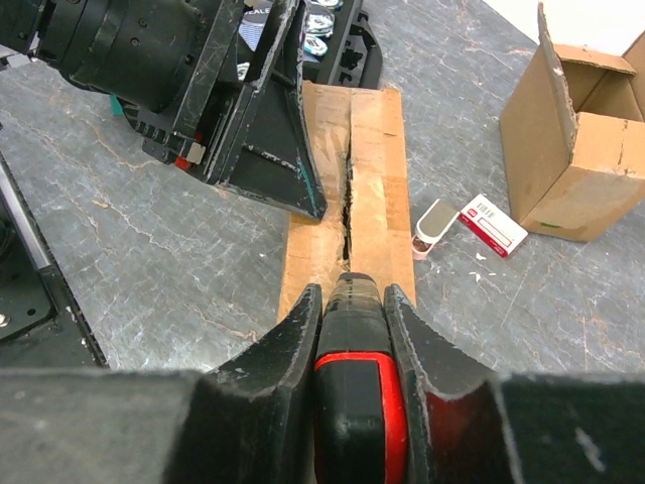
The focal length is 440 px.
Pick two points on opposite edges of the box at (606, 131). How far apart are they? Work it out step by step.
True span ≈ 19.4 cm
Endpoints: (591, 239), (618, 57)
Span in the image = sqrt((618 - 591)^2 + (239 - 57)^2) = 184 px
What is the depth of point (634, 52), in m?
0.45
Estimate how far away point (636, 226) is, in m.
0.52
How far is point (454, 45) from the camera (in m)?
0.64
